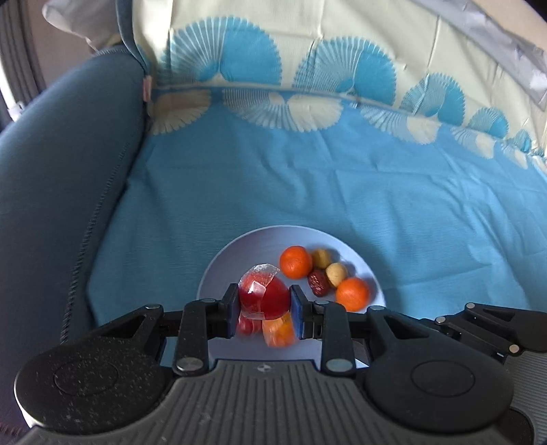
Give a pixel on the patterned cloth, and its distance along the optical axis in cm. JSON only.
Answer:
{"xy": [342, 178], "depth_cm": 39.5}

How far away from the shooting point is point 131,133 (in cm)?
37.7

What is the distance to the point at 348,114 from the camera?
1.675 ft

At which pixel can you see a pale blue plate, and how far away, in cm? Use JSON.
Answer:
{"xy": [239, 250], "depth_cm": 27.7}

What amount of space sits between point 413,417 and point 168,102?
584mm

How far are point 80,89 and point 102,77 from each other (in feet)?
0.20

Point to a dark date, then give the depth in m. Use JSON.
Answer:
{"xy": [317, 282], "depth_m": 0.265}

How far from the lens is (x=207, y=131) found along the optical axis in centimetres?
44.3

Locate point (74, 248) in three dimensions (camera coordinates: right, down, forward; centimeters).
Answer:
(-20.8, 2.1, 21.8)

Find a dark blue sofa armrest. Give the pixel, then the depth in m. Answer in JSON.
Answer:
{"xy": [62, 171], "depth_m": 0.213}

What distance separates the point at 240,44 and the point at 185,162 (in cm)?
27.9

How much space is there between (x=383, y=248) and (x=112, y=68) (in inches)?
21.33

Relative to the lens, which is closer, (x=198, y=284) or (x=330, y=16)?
(x=198, y=284)

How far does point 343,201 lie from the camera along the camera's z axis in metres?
0.37

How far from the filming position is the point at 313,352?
0.23 meters

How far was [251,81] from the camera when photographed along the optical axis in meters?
0.48

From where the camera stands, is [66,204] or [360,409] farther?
[66,204]

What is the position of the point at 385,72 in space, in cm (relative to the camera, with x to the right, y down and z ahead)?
(28.5, -37.5, 47.7)

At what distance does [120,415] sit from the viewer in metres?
0.04

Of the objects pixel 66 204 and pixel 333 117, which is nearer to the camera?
pixel 66 204

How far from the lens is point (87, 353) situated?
0.05 m
